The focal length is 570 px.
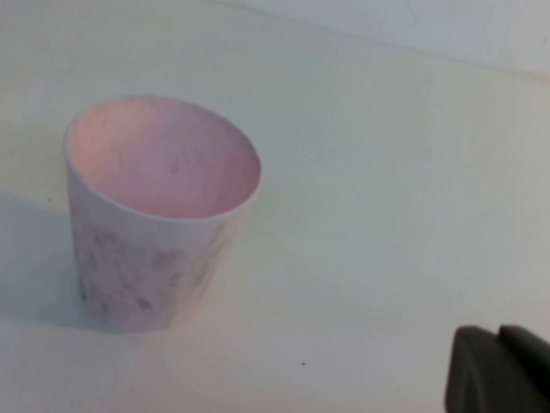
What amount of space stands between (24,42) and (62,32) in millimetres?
33

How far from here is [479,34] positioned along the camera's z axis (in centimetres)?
56.9

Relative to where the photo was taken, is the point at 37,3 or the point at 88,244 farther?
the point at 37,3

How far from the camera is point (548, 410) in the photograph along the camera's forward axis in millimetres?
85

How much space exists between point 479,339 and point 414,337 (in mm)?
203

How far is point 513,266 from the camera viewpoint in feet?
1.203

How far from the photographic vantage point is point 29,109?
1.176ft

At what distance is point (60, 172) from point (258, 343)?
0.153m

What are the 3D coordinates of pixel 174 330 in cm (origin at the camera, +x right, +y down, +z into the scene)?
(-4.7, 5.8, 27.1)

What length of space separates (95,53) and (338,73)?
7.87 inches

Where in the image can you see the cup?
[153, 229]

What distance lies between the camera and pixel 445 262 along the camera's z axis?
1.153 ft

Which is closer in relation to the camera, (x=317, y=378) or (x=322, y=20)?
(x=317, y=378)

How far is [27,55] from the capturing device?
0.399 m

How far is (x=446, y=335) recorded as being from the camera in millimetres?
311

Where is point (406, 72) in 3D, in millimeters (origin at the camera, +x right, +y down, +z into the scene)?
(119, -122, 531)

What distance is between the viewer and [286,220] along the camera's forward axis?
34.3cm

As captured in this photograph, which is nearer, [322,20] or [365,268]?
[365,268]
